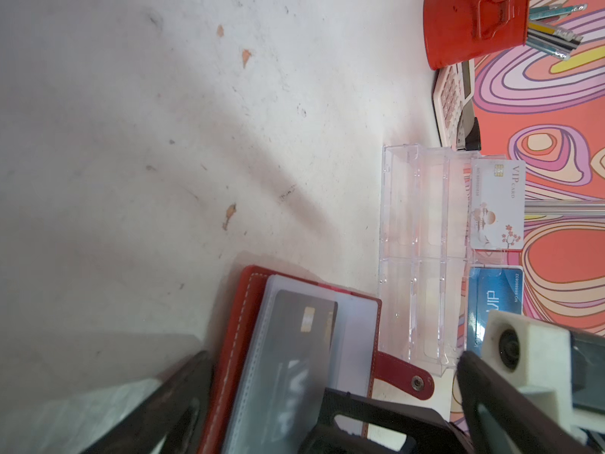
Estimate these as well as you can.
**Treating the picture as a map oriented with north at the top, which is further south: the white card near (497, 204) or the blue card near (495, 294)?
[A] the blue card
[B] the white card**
[A]

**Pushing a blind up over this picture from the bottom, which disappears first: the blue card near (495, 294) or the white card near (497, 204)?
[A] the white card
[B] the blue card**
[B]

